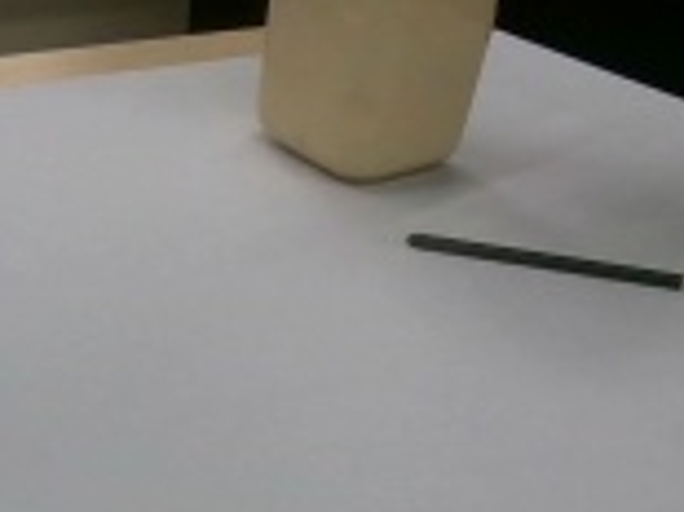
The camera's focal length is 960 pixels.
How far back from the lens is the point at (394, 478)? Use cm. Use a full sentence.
The point at (394, 478) appears at a camera distance of 27.0 cm.
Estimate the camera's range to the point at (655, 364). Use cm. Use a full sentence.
The depth of the point at (655, 364) is 35.6 cm.
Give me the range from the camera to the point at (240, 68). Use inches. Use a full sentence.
From the viewpoint of this photo, the point at (240, 68) is 22.3 in away.
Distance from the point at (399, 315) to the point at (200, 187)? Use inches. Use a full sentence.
The distance of the point at (200, 187) from the point at (399, 315) is about 4.6 in.
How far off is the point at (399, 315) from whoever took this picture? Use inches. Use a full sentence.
The camera sees the point at (399, 315) at a depth of 13.8 in.
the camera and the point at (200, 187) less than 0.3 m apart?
No.
